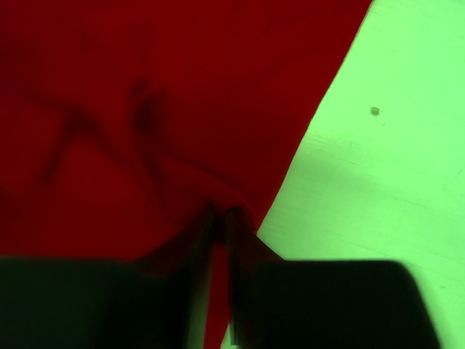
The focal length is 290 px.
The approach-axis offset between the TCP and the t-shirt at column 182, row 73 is 87mm.
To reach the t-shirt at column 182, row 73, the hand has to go left.
